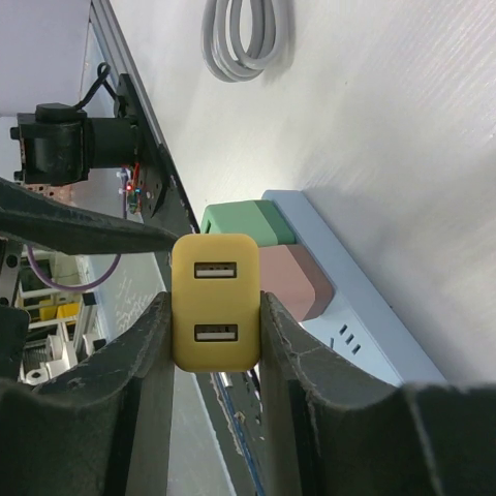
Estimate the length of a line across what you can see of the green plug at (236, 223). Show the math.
Physical size ≈ 5.2 cm
Opposite edges: (202, 223), (287, 223)
Apparent size = 287 − 202 = 85 px
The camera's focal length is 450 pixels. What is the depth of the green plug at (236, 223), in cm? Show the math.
Depth = focal length × physical size ÷ apparent size = 450 × 5.2 ÷ 85 = 27.5 cm
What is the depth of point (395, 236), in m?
0.241
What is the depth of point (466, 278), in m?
0.208
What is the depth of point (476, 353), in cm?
20.7
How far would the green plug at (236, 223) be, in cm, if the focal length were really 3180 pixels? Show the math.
Depth = focal length × physical size ÷ apparent size = 3180 × 5.2 ÷ 85 = 194.5 cm
